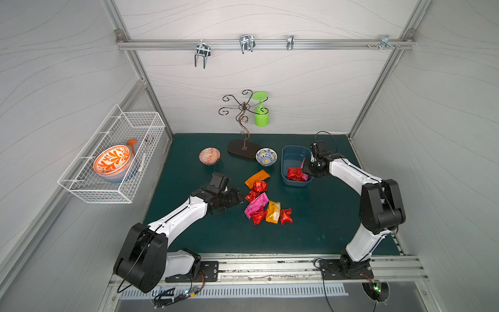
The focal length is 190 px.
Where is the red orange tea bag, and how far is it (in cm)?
(259, 185), 96.8 cm
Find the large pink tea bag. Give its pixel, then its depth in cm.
(261, 201), 90.7 cm
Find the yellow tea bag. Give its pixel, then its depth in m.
(273, 211), 0.879 m
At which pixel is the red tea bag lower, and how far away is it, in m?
(259, 216), 0.865 m
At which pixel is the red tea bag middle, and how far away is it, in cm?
(252, 194), 94.2 cm
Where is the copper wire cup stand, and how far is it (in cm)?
(244, 149), 114.8 cm
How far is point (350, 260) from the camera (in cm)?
65.3
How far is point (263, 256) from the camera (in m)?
0.81
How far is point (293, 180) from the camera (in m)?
1.00
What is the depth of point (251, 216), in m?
0.88
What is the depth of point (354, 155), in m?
1.15
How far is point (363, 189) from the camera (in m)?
0.51
